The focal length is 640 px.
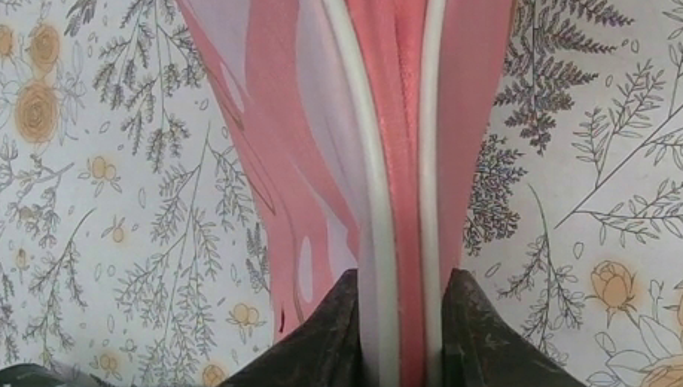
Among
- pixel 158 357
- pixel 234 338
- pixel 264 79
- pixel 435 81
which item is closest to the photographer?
pixel 435 81

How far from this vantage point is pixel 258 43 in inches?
5.59

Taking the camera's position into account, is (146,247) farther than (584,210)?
Yes

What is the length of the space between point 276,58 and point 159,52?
0.258 metres

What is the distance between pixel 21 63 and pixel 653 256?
39.5cm

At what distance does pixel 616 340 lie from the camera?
0.831 ft

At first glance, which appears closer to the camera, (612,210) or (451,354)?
(451,354)

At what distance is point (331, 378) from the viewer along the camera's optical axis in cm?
8.7

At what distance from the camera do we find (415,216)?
89 millimetres

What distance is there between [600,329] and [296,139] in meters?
0.172

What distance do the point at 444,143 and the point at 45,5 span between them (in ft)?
1.313

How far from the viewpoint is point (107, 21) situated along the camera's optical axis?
39.6cm

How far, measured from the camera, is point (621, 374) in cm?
25.2

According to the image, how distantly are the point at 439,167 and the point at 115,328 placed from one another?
0.351m

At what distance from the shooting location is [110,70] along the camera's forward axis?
15.59 inches

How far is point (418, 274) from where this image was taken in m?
0.090

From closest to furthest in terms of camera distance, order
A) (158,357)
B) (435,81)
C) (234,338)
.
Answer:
1. (435,81)
2. (234,338)
3. (158,357)

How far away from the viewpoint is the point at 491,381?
8.3 centimetres

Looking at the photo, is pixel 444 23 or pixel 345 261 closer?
pixel 444 23

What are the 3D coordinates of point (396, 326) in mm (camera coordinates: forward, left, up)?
(90, -8, -19)

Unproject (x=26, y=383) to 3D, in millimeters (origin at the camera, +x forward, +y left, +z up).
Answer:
(377, 174, -106)

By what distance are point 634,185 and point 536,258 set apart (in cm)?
5.2

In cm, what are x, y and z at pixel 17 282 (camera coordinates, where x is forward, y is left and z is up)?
(44.3, 20.9, -5.8)
